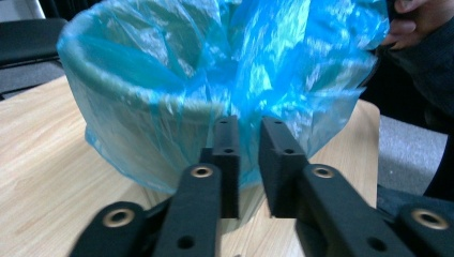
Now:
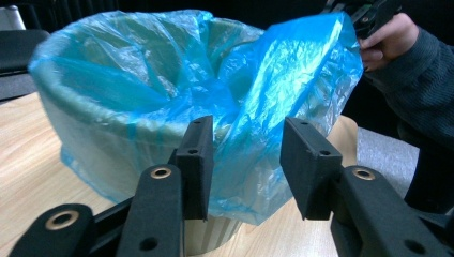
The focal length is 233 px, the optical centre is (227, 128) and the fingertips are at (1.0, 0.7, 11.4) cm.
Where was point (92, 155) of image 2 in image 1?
[115, 134]
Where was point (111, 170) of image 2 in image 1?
[135, 148]
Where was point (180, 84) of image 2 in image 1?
[199, 67]
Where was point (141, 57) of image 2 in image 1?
[162, 39]
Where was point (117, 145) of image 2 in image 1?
[139, 122]
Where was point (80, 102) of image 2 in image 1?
[105, 79]
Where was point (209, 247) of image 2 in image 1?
[228, 229]
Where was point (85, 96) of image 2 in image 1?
[109, 74]
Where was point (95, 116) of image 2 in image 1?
[119, 93]
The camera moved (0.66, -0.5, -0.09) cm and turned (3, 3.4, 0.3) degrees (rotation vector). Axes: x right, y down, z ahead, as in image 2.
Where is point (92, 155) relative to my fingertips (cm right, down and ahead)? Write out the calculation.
Match in image 1: (115, 134)
Lens distortion: small
Corrected for the turn = (115, 134) rotated by (-3, -3.4, -0.3) degrees = (97, 147)
Parallax in y = 147 − 155 = -8 px, too small to triangulate
Estimated depth ≈ 14.3 cm
Right of the camera = (x − centre x) × depth ÷ focal length = (92 − 227) × 14.3 ÷ 233 = -8.3 cm
Down from the camera = (y − centre y) × depth ÷ focal length = (155 − 128) × 14.3 ÷ 233 = 1.7 cm
From the fingertips = (right, down, depth) − fingertips = (-8.3, 1.7, 14.3) − (1.0, 0.7, 11.4) = (-9.3, 1.0, 2.9) cm
Would closing now pinch that exact spot? no
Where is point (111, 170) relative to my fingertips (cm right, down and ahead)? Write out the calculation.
Match in image 1: (135, 148)
Lens distortion: small
Corrected for the turn = (135, 148) rotated by (-3, -3.4, -0.3) degrees = (118, 162)
Parallax in y = 162 − 170 = -8 px, too small to triangulate
Estimated depth ≈ 14.3 cm
Right of the camera = (x − centre x) × depth ÷ focal length = (111 − 227) × 14.3 ÷ 233 = -7.1 cm
Down from the camera = (y − centre y) × depth ÷ focal length = (170 − 128) × 14.3 ÷ 233 = 2.6 cm
From the fingertips = (right, down, depth) − fingertips = (-7.1, 2.6, 14.3) − (1.0, 0.7, 11.4) = (-8.1, 1.9, 2.9) cm
Would closing now pinch that exact spot? no
